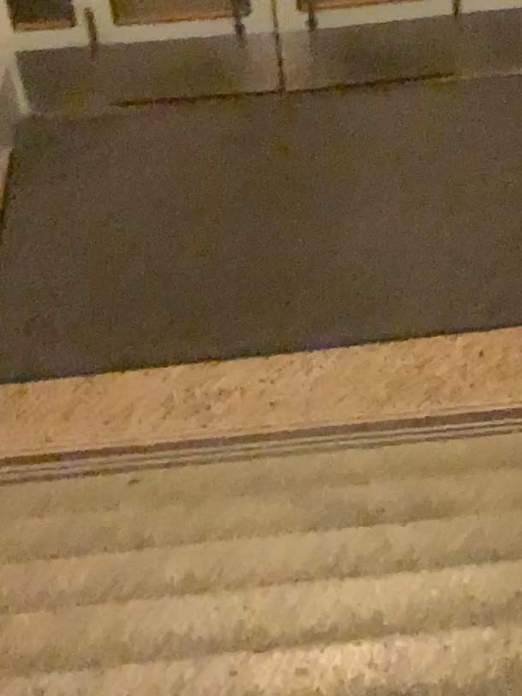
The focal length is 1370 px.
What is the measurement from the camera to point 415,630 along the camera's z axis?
3.13m

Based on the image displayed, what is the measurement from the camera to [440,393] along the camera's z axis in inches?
190

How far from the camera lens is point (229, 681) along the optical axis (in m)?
2.99

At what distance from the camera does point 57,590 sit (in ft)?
11.7

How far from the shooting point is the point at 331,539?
3.74m

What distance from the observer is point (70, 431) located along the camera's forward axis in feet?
15.8
